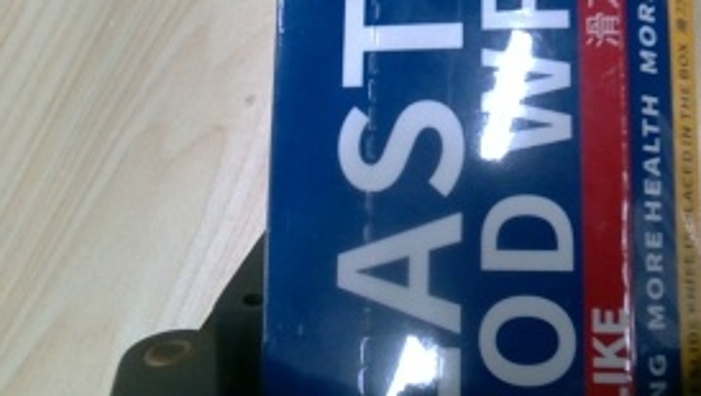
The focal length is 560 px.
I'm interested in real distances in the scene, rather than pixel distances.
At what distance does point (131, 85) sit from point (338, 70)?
15.2 cm

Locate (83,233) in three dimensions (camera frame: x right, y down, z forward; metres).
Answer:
(-0.093, 0.013, 0.205)

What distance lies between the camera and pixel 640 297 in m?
0.065

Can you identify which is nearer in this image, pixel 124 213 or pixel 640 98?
pixel 640 98

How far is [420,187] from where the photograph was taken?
0.072m

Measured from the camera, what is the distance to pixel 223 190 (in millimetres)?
204

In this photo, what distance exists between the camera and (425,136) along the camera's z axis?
7.3 cm

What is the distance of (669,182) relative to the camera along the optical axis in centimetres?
6.6

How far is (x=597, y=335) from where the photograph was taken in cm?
6.5

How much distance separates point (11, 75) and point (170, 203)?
71 mm

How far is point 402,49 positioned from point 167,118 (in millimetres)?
149

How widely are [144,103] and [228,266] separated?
6.5 centimetres

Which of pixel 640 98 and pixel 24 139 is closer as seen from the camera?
pixel 640 98

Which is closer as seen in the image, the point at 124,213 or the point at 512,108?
the point at 512,108

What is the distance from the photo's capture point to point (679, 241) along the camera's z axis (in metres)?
0.065

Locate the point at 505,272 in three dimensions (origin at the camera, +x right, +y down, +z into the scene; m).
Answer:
(0.020, 0.009, 0.068)

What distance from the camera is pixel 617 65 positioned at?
69mm

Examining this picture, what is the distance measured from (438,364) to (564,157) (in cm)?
3.1

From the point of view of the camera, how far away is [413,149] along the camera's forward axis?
7.3cm

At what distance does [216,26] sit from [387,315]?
6.41 inches

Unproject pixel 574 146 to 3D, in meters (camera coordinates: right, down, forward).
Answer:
(0.029, -0.007, 0.069)
